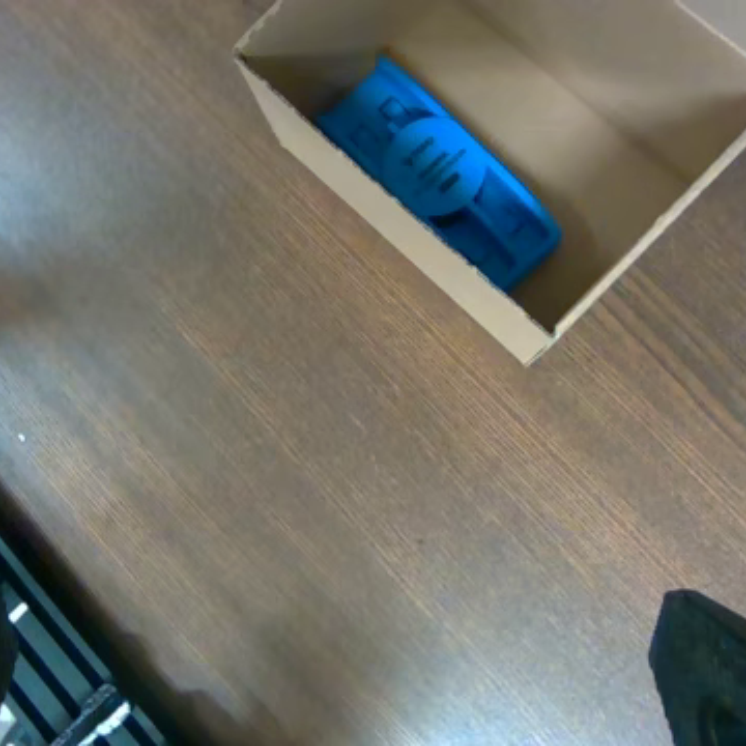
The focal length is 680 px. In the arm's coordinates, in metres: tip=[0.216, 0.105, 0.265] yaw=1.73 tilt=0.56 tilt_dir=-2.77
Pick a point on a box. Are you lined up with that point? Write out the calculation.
Box: pixel (616, 92)
Where the gripper would land: (404, 493)
Error right in the picture ≈ 0.111 m
Error up in the picture ≈ 0.209 m
Picture right, in the arm's axes = (cos(yaw), sin(yaw)) = (cos(1.73), sin(1.73)) = (-0.159, 0.987)
Picture up, in the arm's axes = (-sin(yaw), cos(yaw)) = (-0.987, -0.159)
Move = error right · picture right + error up · picture up = 0.111 · (-0.159, 0.987) + 0.209 · (-0.987, -0.159) = (-0.224, 0.076) m
New position = tip + move = (0.216, 0.105) + (-0.224, 0.076) = (-0.008, 0.181) m
Distance to move = √((-0.224)² + 0.076²) = 0.237 m
Lined up (within 0.02 m)? 0.237 ≥ 0.02, so no
